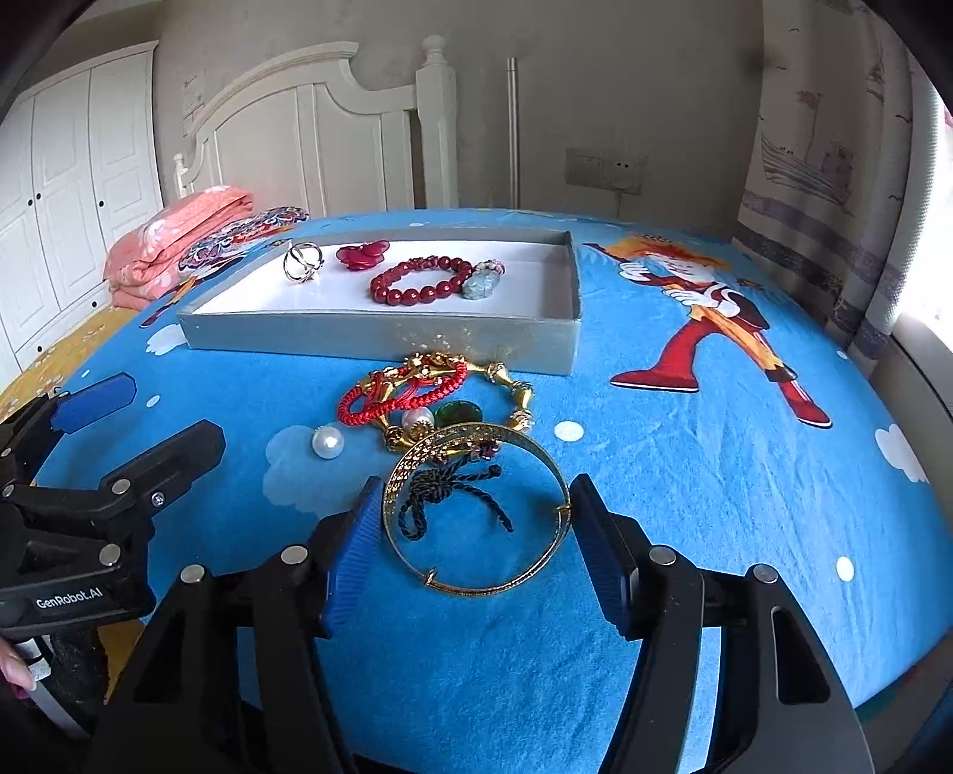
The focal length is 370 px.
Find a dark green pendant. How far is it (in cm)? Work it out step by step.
Position in the image: (454, 412)
Opposite edges: (435, 416), (480, 408)
Apparent span = sqrt((480 - 435)^2 + (416 - 408)^2) = 46 px
Physical span: about 2.0 cm
Depth = focal length * physical span / apparent span = 370 * 2.0 / 46 = 16.1 cm
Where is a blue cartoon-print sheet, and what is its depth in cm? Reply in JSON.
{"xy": [713, 415], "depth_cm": 15.6}
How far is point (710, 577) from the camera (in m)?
0.07
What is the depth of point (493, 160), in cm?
74.3
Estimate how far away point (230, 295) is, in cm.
26.4
